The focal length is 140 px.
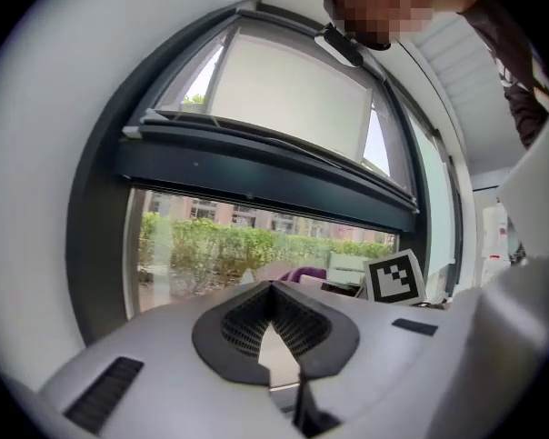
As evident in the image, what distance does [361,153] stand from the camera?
2.005 feet

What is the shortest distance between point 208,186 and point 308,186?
163mm

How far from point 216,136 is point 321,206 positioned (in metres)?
0.21

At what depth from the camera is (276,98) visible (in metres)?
0.47

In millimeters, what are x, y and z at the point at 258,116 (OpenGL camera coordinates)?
(-61, 413, -470)

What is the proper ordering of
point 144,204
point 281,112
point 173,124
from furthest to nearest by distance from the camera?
point 281,112 → point 144,204 → point 173,124

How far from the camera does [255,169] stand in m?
0.20

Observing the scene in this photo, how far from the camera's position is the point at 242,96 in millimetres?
432

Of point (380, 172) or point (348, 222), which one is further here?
point (380, 172)

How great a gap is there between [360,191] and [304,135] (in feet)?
1.33

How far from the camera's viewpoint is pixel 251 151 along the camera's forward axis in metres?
0.19

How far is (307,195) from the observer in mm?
233

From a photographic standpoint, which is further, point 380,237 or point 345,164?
point 380,237

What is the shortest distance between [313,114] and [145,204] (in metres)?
0.70

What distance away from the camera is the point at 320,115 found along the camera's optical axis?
1.732ft

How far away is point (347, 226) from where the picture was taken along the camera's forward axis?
373 millimetres

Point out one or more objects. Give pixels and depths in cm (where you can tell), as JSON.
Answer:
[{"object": "cloth", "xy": [310, 272], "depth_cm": 24.7}, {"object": "glass", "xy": [216, 248]}, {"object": "pale blind", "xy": [288, 94], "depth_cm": 47.2}]

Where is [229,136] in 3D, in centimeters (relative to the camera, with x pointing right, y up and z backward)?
(-6.5, 12.0, -17.4)
